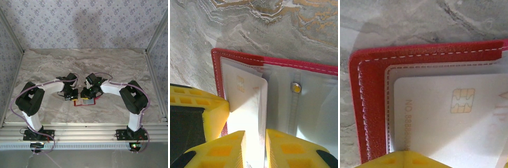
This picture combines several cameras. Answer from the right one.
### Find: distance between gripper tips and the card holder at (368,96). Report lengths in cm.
3.7

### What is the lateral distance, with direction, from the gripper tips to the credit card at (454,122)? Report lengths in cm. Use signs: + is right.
2.2

